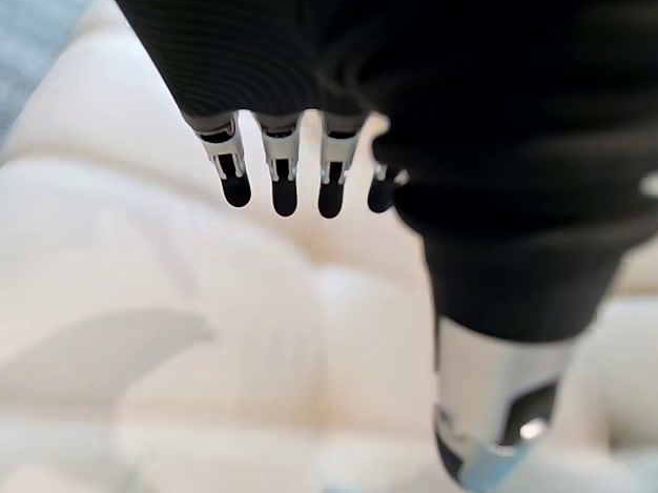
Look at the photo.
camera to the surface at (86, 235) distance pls 22.3 centimetres
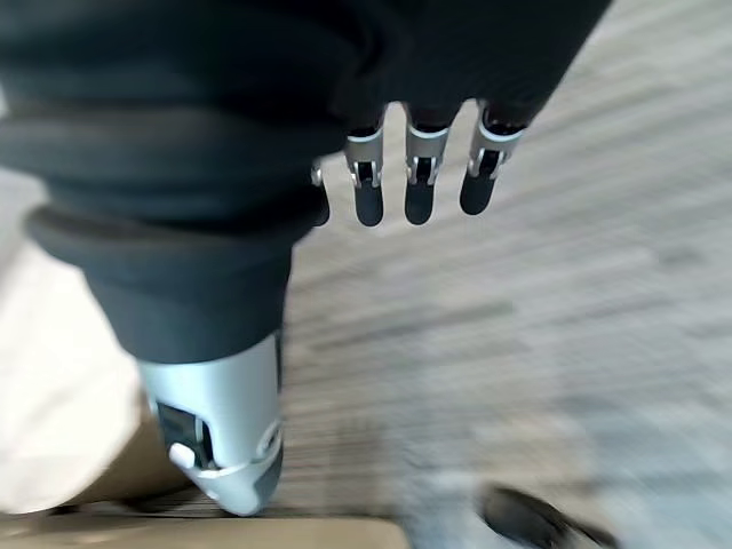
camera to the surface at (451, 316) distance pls 70.1 centimetres
